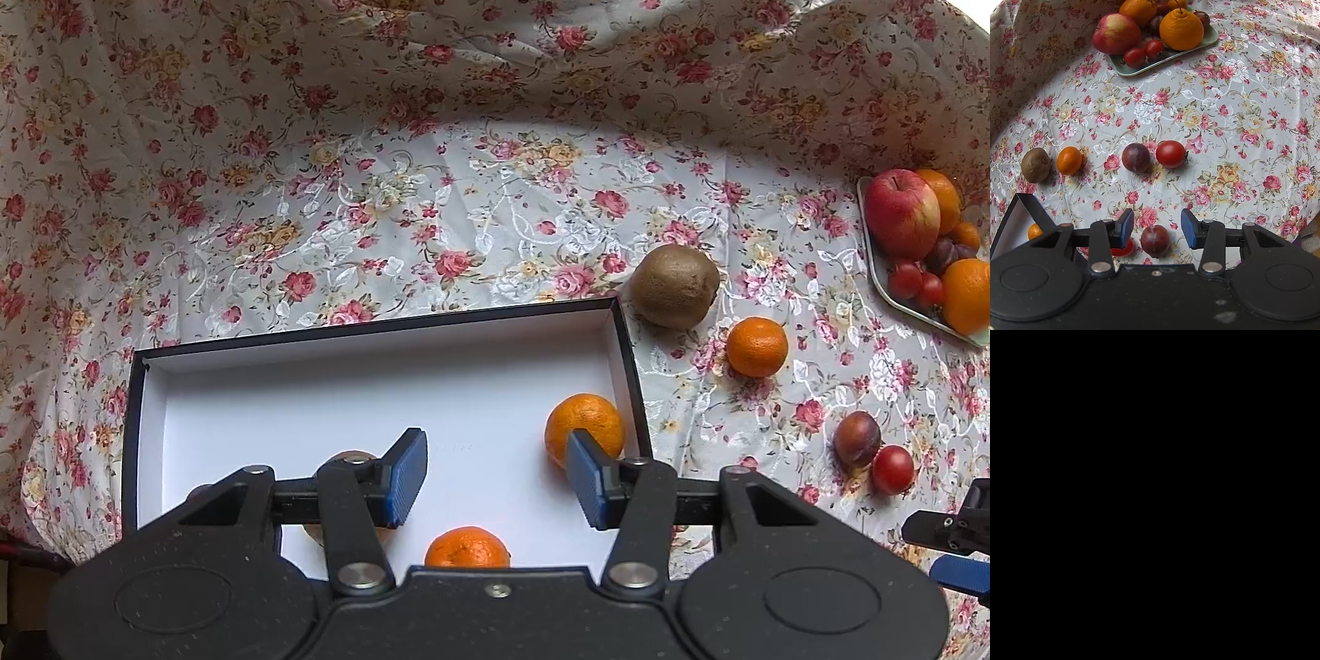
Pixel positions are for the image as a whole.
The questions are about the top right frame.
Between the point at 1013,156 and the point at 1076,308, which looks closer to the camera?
the point at 1076,308

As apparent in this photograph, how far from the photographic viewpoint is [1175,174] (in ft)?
0.768

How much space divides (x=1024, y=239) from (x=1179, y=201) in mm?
274

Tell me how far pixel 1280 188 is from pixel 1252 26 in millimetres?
282

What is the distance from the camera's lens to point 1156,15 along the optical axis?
252 mm

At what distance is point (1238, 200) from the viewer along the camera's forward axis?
21.7cm

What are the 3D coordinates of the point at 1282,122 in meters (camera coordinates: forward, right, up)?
(0.218, 0.180, 0.061)

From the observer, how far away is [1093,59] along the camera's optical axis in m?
0.288

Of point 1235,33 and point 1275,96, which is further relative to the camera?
point 1235,33

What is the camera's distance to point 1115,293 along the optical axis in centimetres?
4.5

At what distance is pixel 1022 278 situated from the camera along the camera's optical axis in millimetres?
42

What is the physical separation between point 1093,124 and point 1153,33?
0.185 meters

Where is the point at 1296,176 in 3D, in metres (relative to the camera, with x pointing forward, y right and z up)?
(0.206, 0.193, -0.015)

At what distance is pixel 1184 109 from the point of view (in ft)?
0.802

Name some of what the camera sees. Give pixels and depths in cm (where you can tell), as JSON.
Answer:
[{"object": "red tomato", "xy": [1123, 250]}, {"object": "floral tablecloth", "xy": [1229, 114], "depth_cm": 23.3}, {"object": "plum", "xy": [1154, 241], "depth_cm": 19.9}]

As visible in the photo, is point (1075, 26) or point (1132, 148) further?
point (1075, 26)

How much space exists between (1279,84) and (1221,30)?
0.141 metres

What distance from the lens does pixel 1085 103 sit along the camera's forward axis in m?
0.274
